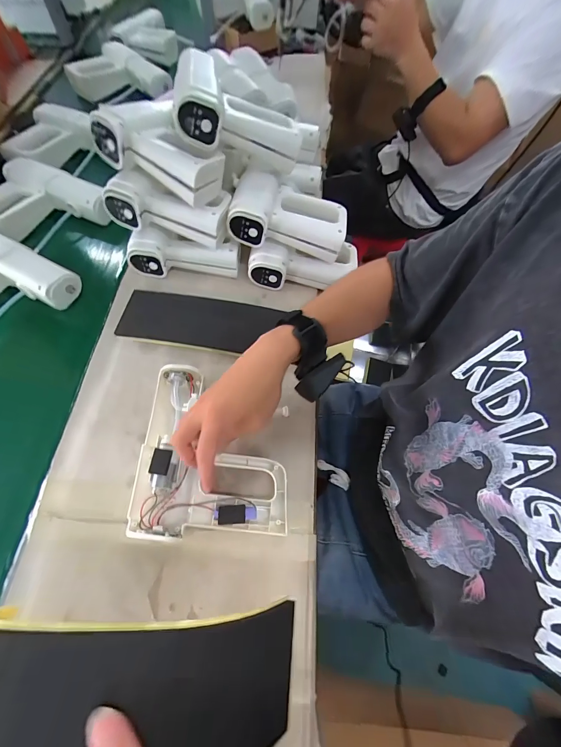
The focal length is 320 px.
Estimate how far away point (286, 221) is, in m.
0.476
